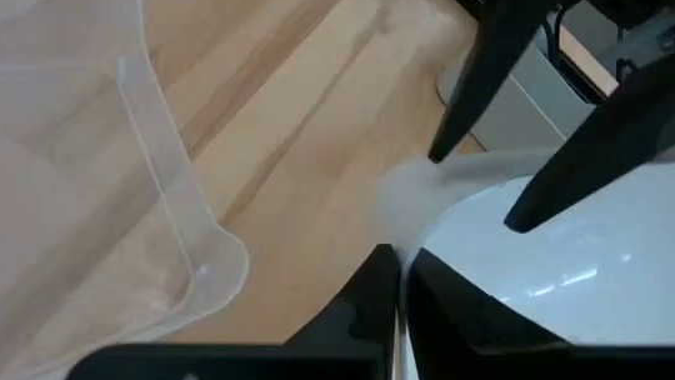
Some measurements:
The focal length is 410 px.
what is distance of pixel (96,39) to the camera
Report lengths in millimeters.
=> ~284 mm
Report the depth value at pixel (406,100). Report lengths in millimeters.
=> ~404 mm
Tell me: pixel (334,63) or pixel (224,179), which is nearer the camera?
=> Pixel (224,179)
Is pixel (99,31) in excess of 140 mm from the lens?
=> Yes
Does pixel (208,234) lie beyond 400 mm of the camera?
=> No
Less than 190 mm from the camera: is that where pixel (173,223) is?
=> No
